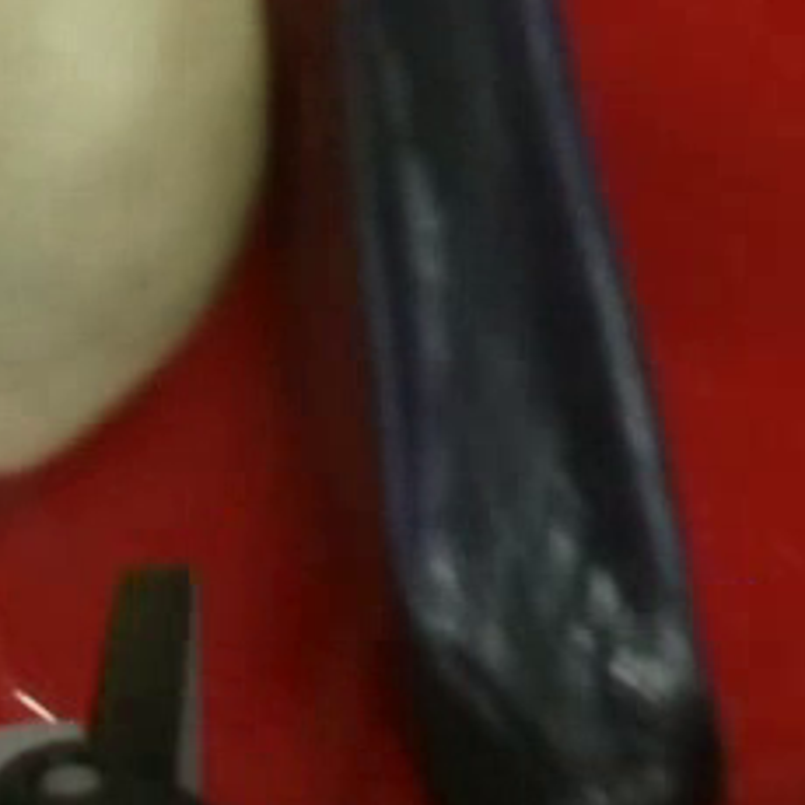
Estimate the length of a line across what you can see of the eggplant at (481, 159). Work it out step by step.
Physical size ≈ 3.1 cm
Edge pixels: (347, 182), (585, 142)
Size in pixels = √((585 - 347)² + (182 - 142)²) = 241 px
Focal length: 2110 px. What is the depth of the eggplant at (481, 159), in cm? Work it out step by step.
Depth = focal length × physical size / size in pixels = 2110 × 3.1 / 241 = 27.1 cm
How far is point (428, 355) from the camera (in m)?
0.266
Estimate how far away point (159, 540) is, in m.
0.301
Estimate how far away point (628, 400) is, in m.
0.266
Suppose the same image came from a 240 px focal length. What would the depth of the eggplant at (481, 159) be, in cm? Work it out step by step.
Depth = focal length × physical size / size in pixels = 240 × 3.1 / 241 = 3.1 cm
